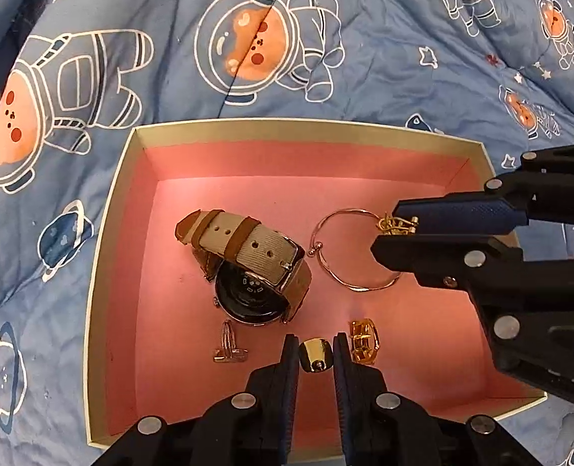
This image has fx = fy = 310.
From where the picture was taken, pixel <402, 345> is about 6in away.
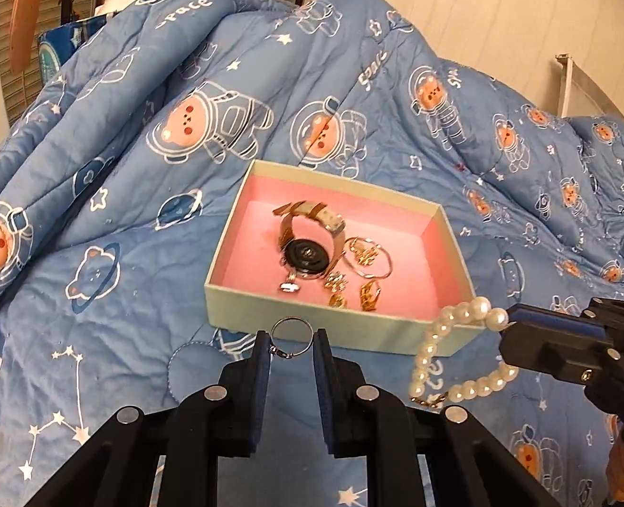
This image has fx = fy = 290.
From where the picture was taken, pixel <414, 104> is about 14in away.
